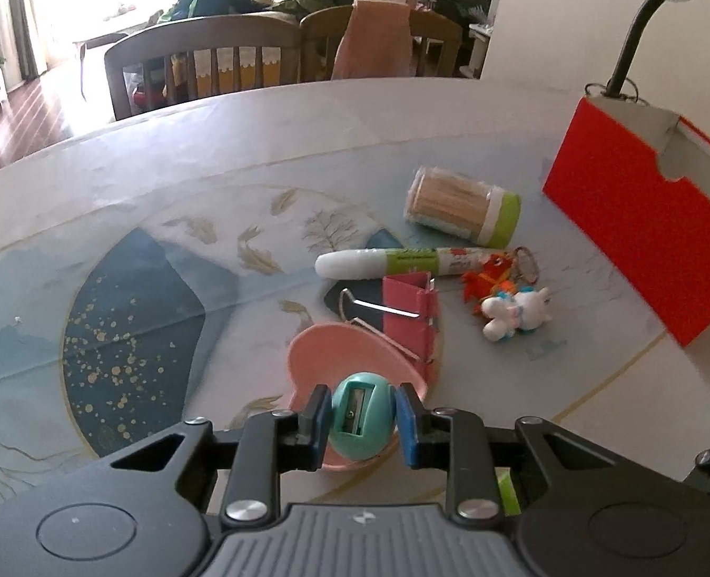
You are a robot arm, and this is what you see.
The z-distance from the camera to the spot at pixel (492, 211) is 24.7 cm.
Ranking the spot at pixel (282, 188) and the spot at pixel (425, 479) by depth, the farther comes out as the spot at pixel (282, 188).
Measured from the camera, the farther of the spot at pixel (162, 286) and the spot at pixel (262, 392) is the spot at pixel (162, 286).
In this image, the depth of the spot at pixel (173, 340) is roughly 20.7 cm.
The actual distance between the spot at pixel (282, 188) and the spot at pixel (425, 479) is close to 23.2 cm.
